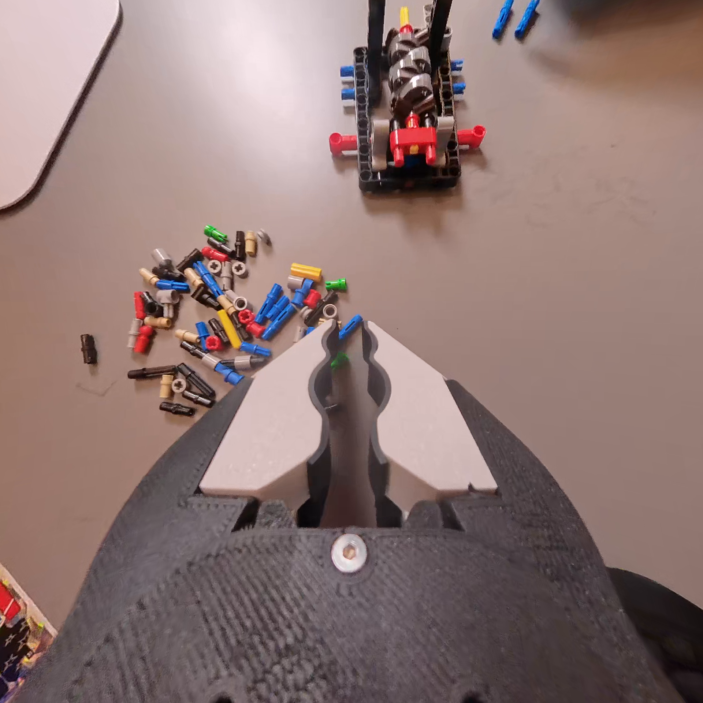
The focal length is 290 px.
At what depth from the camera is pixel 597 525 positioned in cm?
15.0

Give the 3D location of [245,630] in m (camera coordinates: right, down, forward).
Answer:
(-0.015, 0.040, 0.042)

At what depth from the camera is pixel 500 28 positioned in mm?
177

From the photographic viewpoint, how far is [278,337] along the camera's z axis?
6.45 inches

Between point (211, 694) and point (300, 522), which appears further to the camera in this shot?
point (300, 522)

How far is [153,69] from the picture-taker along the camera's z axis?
0.18 m

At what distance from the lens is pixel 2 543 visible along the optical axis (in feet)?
0.50

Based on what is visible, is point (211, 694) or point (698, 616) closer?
point (211, 694)

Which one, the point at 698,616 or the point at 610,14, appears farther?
the point at 610,14

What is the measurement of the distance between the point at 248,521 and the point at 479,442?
0.186 feet

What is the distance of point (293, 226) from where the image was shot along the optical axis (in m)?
0.17

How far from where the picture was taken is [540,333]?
0.16m

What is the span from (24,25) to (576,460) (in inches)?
16.24

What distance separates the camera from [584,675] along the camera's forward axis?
0.04m

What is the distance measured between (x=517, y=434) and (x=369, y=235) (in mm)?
136

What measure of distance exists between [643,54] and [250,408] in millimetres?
299

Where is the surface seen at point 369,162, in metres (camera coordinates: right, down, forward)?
(0.010, -0.104, 0.163)

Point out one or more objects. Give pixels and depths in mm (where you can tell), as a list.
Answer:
- blue pin (350, 326): 160 mm
- printed booklet (15, 624): 148 mm
- green pin (338, 359)
- part-built lego assembly (409, 125): 150 mm
